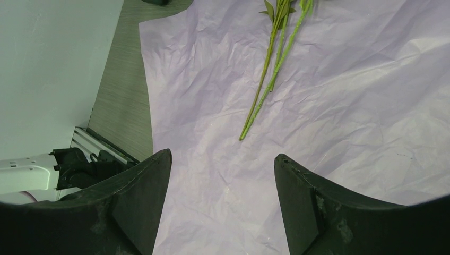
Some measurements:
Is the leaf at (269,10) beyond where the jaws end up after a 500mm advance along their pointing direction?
No.
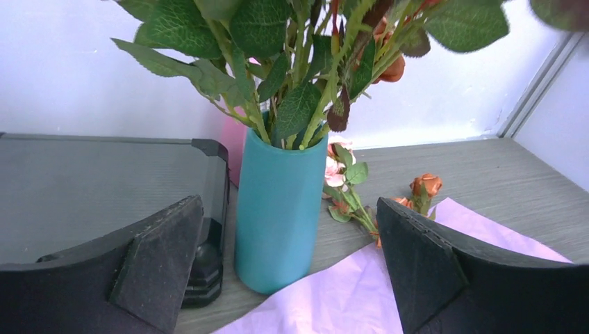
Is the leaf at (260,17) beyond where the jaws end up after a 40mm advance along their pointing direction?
Yes.
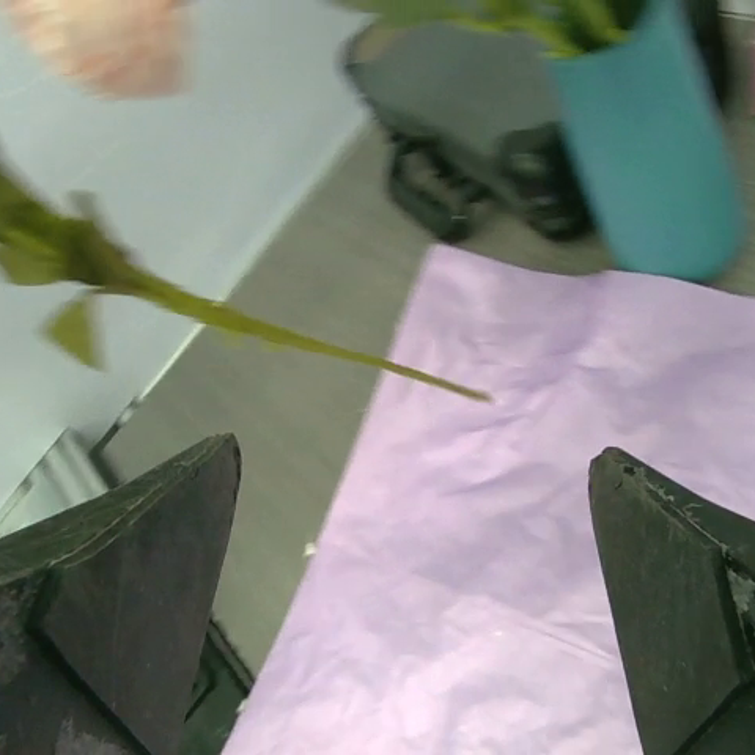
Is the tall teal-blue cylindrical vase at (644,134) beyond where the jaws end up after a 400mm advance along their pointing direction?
No.
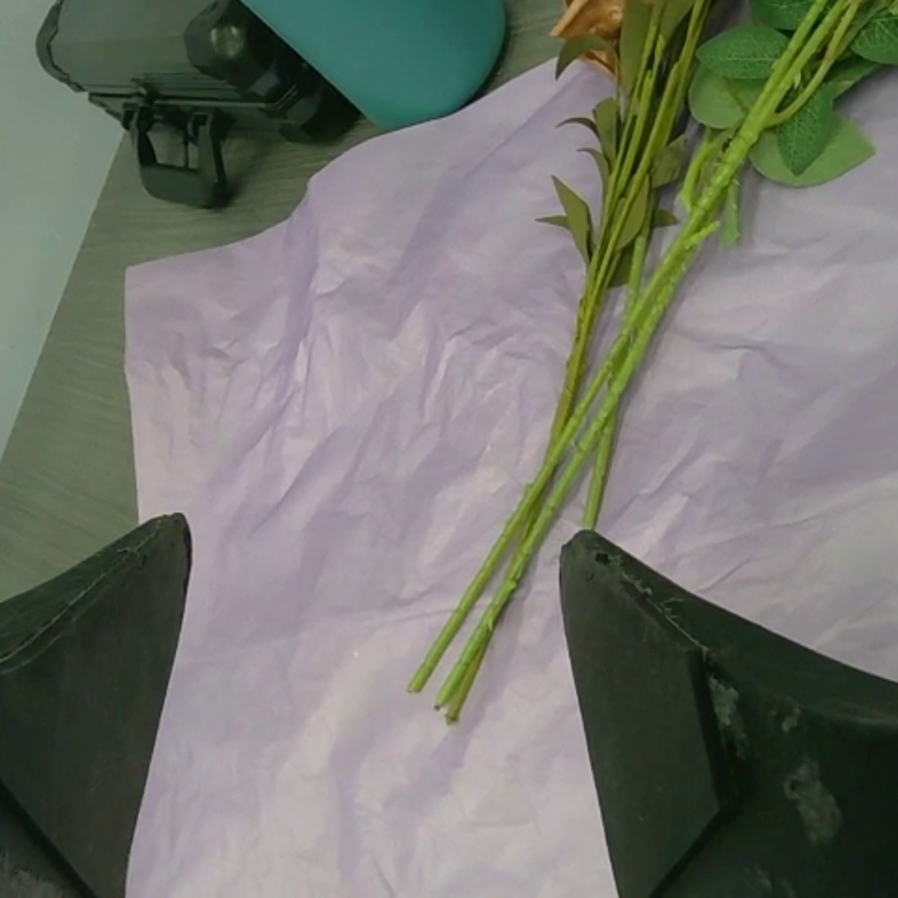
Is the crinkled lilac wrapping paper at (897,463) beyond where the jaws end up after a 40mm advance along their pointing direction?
Yes.
